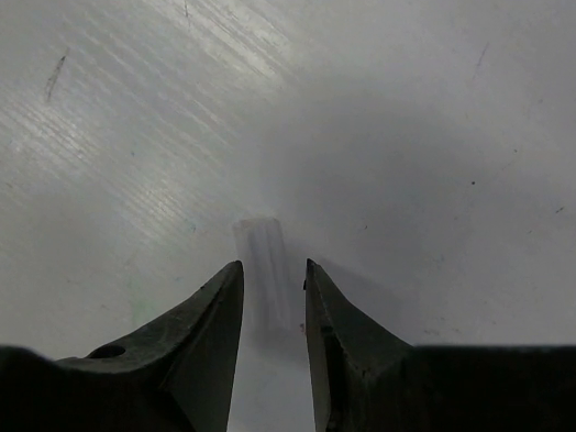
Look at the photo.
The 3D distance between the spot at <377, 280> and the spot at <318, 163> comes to 49 millimeters.
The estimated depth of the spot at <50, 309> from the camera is 164 millimeters.
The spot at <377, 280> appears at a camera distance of 159 millimeters.
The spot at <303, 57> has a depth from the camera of 140 millimeters.
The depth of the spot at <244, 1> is 136 millimeters.
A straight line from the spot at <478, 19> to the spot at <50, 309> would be 183 millimeters long.
